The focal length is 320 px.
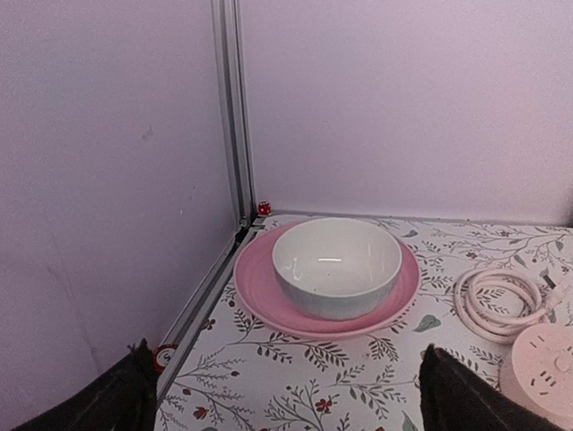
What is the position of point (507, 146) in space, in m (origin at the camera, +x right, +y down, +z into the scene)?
(0.340, -0.104, 0.408)

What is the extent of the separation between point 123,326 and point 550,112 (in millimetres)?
629

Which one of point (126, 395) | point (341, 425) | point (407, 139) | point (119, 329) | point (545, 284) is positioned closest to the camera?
point (126, 395)

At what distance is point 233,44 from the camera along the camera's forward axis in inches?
16.33

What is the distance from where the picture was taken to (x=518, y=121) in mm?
386

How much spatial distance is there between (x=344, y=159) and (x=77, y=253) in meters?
0.387

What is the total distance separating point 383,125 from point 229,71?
0.784ft

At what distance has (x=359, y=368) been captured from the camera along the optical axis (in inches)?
9.79

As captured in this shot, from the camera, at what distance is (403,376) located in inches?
9.23

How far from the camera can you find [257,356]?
0.267 metres

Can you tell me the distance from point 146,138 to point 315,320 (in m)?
0.241

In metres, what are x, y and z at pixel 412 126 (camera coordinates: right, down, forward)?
(0.186, -0.130, 0.436)

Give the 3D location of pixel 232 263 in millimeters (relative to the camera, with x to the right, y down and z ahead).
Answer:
(-69, 61, 408)

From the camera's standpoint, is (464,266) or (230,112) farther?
(230,112)

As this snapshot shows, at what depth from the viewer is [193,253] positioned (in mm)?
401

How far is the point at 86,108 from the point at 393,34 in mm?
387

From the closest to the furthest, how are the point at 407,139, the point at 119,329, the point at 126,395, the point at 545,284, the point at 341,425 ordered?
the point at 126,395, the point at 341,425, the point at 119,329, the point at 545,284, the point at 407,139

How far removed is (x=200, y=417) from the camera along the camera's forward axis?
8.37 inches

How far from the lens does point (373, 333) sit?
0.282 meters

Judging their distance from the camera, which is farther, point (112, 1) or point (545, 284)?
point (545, 284)

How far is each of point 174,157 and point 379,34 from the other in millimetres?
318

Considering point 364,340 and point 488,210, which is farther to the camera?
point 488,210

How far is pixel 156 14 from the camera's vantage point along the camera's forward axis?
27.4 cm
